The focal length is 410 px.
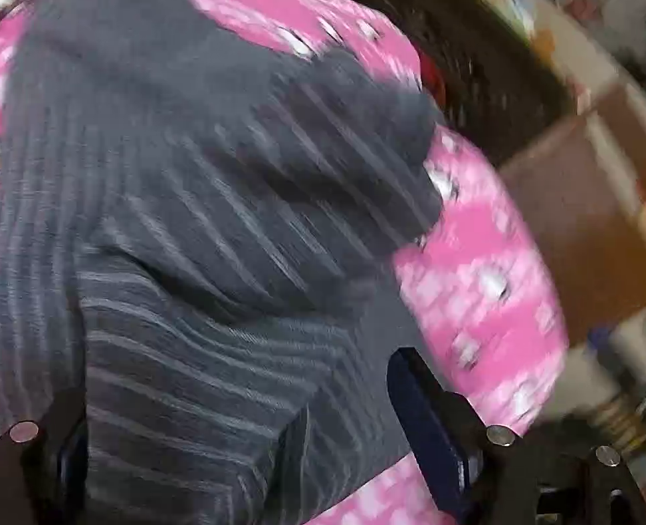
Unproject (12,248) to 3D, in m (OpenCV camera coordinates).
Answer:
(-0.111, -0.004, 0.117)

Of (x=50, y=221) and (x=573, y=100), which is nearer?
(x=50, y=221)

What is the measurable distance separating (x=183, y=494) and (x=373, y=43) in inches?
27.42

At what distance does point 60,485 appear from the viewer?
5.7cm

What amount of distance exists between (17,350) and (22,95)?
0.123 m

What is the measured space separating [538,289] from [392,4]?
0.948 m

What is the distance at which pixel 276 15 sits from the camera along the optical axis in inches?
14.76

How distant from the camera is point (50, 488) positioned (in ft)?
0.182

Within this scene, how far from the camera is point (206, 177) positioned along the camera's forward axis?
13.4 centimetres

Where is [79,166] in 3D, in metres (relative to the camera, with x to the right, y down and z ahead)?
(-0.096, -0.038, 0.139)

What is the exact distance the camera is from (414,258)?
386 millimetres

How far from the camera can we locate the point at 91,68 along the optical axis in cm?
15.9

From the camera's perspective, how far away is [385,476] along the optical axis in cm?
21.6

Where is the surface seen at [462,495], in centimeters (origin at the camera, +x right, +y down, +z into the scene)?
(2.8, 4.4, 6.7)

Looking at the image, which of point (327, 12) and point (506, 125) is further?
point (506, 125)

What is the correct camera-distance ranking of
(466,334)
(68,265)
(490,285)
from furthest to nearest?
1. (490,285)
2. (466,334)
3. (68,265)

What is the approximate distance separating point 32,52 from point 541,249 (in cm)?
77.7

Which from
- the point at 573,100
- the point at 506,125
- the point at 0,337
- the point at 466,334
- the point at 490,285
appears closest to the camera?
the point at 0,337

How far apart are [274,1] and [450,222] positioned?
31.8 cm

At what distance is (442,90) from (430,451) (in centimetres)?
86.9

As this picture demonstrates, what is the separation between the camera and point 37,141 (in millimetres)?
136

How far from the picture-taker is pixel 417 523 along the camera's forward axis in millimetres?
213
